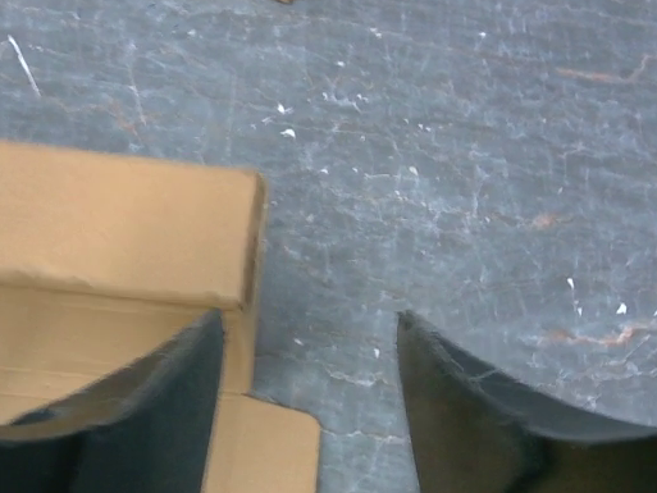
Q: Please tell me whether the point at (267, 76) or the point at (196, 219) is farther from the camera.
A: point at (267, 76)
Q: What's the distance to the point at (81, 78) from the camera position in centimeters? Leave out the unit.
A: 42.2
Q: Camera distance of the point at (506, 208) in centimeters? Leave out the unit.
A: 43.6
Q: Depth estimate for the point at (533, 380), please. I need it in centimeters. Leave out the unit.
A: 38.5
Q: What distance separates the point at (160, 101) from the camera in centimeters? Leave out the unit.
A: 42.5
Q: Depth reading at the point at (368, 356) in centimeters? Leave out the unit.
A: 37.3
